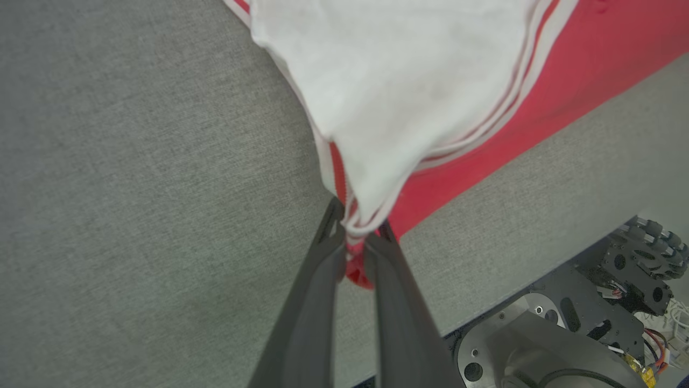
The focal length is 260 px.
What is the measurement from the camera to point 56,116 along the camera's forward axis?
111mm

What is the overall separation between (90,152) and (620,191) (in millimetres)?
312

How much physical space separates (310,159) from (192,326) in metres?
0.10

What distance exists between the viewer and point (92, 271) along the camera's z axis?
115 mm

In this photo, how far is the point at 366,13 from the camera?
12.3cm

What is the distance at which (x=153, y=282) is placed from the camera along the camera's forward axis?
120 millimetres

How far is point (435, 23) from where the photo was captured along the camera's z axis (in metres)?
0.12

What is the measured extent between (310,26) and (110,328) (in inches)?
6.73

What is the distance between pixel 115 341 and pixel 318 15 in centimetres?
18.2

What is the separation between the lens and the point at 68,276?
11.3cm

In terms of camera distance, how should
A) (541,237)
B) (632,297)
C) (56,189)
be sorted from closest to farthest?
(56,189) < (541,237) < (632,297)

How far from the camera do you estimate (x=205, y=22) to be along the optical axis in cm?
12.0

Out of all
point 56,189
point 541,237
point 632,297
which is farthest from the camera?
point 632,297

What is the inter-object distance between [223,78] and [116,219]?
81 mm

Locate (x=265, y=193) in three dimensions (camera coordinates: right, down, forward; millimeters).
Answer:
(-38, 4, 126)

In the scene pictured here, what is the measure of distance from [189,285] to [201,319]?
0.70 inches

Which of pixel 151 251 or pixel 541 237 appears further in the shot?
pixel 541 237

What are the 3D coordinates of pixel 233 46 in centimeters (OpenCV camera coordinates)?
(-5.2, -6.6, 12.2)

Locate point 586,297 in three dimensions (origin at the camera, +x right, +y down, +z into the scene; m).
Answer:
(0.366, 0.168, 0.376)

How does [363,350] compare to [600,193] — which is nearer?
[363,350]

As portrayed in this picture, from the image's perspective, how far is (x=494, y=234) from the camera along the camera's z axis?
6.02 inches

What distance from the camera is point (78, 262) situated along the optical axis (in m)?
0.11

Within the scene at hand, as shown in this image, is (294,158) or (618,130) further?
(618,130)
